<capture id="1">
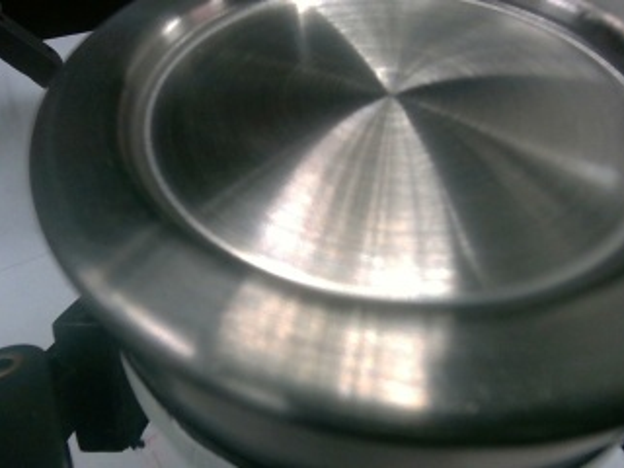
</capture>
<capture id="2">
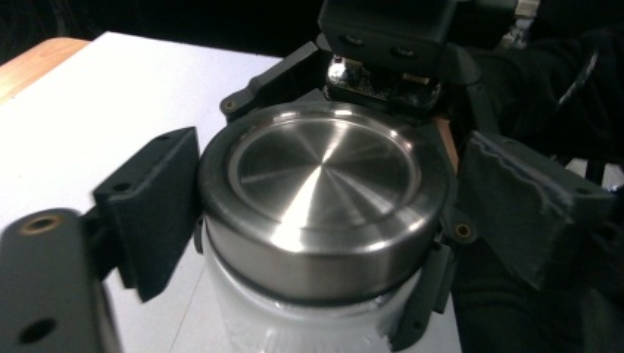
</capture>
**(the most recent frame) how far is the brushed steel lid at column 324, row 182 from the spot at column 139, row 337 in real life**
Approximately 20.5 centimeters.

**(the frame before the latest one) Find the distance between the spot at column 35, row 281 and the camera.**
About 21.0 centimeters.

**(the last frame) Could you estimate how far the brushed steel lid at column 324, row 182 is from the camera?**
The brushed steel lid at column 324, row 182 sits about 9.4 centimeters away.

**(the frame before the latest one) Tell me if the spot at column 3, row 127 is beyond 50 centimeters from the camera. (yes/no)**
No.

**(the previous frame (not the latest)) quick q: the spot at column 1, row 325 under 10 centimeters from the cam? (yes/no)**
No.

